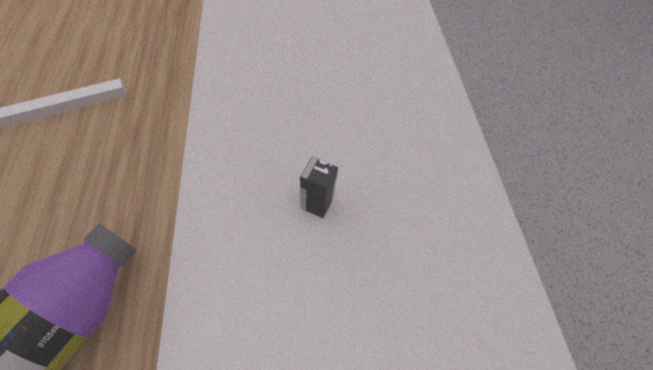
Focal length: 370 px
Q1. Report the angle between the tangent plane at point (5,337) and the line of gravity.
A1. Approximately 72°

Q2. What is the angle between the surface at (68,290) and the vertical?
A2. Approximately 48°

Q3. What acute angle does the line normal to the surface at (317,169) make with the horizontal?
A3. Approximately 90°

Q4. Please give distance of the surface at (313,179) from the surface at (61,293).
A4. Approximately 15.9 cm

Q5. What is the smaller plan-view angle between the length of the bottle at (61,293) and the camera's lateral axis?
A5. Approximately 60°

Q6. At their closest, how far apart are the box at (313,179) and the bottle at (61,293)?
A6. Approximately 11.6 cm

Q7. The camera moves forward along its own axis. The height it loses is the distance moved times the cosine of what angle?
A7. Approximately 29°

